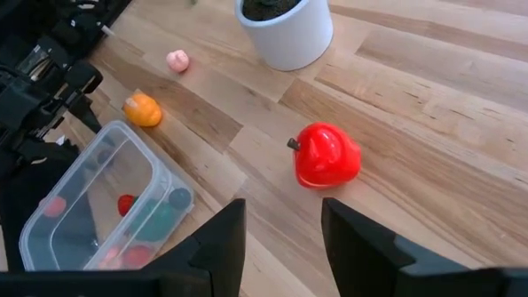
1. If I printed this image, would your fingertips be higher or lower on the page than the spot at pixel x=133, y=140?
lower
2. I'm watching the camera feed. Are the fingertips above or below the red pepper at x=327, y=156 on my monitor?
below
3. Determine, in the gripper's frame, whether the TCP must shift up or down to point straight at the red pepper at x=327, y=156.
down
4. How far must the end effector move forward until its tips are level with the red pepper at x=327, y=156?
roughly 0.128 m
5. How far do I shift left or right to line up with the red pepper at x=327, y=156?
right by 0.045 m
